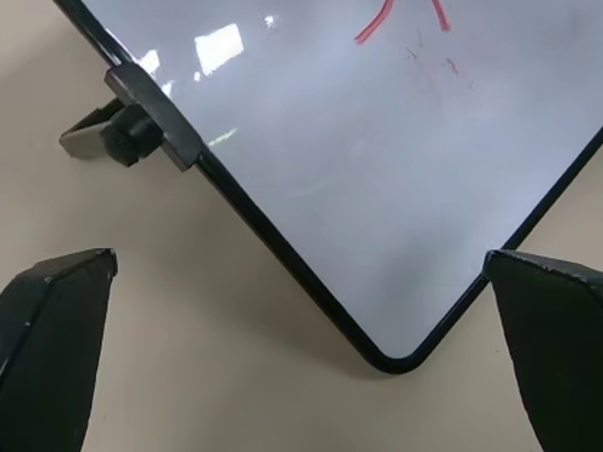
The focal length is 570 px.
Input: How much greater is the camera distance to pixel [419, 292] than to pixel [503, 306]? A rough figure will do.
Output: 73 mm, approximately.
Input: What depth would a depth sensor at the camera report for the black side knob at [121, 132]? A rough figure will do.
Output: About 140 mm from the camera.
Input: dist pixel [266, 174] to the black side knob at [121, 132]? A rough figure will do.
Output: It comes to 42 mm.
